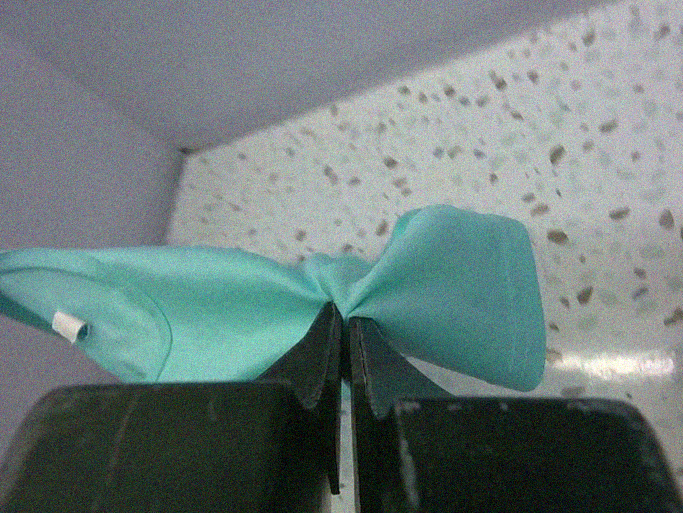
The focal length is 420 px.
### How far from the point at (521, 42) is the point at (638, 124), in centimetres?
20.4 cm

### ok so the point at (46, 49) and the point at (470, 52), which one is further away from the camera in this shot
The point at (46, 49)

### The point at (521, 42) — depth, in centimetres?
56.0 cm

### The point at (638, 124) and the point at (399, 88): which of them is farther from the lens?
The point at (399, 88)

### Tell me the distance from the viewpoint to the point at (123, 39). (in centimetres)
65.9 cm

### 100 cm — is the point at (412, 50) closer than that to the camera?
Yes

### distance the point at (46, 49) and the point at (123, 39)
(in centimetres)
15.1 cm

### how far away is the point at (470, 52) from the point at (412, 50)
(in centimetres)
8.9 cm

